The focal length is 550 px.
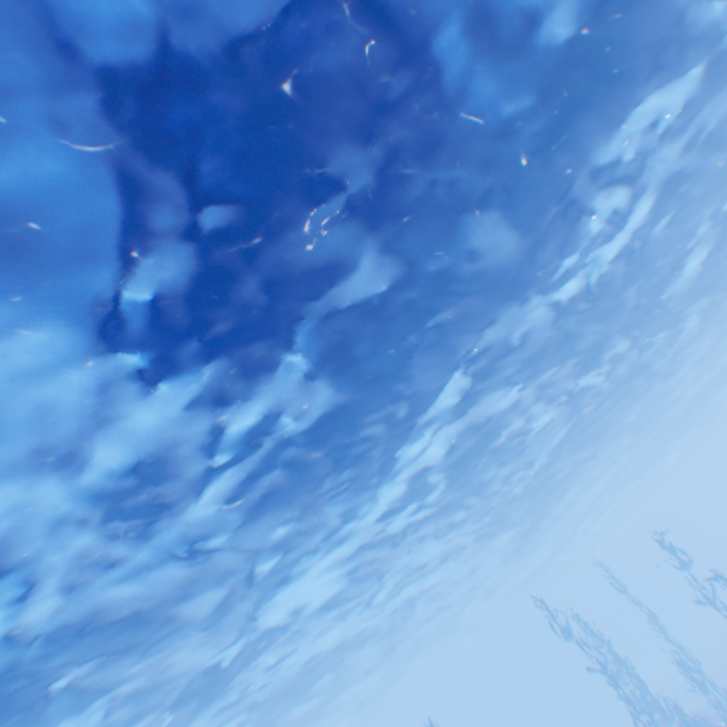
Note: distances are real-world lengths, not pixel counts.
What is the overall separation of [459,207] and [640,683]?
25.9 m

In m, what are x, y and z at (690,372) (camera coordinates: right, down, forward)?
(20.21, 0.37, 34.56)

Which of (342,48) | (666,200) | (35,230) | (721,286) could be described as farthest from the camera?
(721,286)

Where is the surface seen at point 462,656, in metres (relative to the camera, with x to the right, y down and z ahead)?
(12.45, 36.55, 72.94)

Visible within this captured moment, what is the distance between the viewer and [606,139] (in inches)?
455

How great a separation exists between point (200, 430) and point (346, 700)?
39584 millimetres

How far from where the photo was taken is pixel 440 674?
72.4 m

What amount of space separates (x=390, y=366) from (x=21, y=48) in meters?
9.43

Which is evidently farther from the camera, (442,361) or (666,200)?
(666,200)

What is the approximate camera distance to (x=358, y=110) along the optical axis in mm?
7456

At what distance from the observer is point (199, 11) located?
5.46 metres

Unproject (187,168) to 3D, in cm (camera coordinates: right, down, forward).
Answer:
(-221, -246, 662)

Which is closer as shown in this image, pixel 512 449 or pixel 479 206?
pixel 479 206

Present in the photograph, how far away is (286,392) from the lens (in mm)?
11187

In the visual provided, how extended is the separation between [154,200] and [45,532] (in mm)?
6694

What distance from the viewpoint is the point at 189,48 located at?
566cm

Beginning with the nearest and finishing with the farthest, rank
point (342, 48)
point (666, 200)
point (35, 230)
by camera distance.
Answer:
point (35, 230), point (342, 48), point (666, 200)

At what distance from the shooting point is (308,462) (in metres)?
13.8

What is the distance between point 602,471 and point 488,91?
37.3 metres

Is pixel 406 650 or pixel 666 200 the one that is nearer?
pixel 666 200

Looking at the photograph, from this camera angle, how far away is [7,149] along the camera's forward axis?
5.37 meters

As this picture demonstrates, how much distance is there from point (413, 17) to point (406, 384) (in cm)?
866

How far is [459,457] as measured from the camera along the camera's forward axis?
20.2 m
